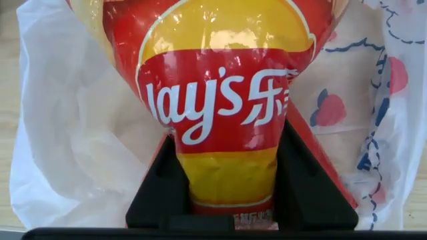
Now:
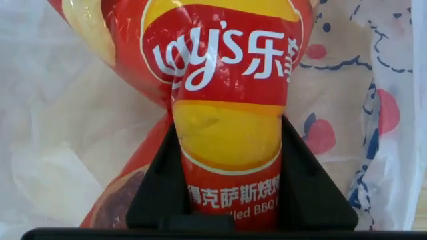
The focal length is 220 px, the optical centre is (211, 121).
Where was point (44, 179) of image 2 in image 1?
[93, 155]
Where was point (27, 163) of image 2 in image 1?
[80, 140]
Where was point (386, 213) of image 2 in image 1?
[394, 164]
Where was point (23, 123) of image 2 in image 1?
[77, 107]
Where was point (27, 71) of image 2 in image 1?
[80, 63]
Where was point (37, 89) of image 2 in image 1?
[86, 79]
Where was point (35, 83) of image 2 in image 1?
[85, 73]
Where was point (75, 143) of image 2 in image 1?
[115, 126]
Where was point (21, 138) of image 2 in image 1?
[75, 119]
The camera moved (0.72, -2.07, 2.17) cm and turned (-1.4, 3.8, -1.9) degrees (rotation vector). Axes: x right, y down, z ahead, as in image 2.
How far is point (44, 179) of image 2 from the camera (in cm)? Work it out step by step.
In image 1: (93, 155)
Lens distortion: small
With the camera's turn undone = (93, 155) rotated by (1.4, -3.8, 1.9) degrees = (73, 146)
Shift in y = 146 − 179 = -33 px
Pixels from centre = 146 − 121 = 25 px
Depth = (focal length × move down − pixels from centre × move ahead) / shift = (220 × (-2.07) − 25 × 2.17) / (-33) = (-455.4 − 54.25) / (-33) = -509.65 / (-33) = 15.4 cm
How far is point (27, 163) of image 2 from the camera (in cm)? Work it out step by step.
In image 1: (80, 140)
Lens distortion: small
With the camera's turn undone = (80, 140) rotated by (1.4, -3.8, 1.9) degrees = (59, 131)
Shift in x = 59 − 27 = 32 px
Pixels from centre = 59 − 211 = -152 px
Depth = (focal length × move right − pixels from centre × move ahead) / shift = (220 × 0.72 − (-152) × 2.17) / 32 = (158.4 − (-329.84)) / 32 = 488.24 / 32 = 15.3 cm
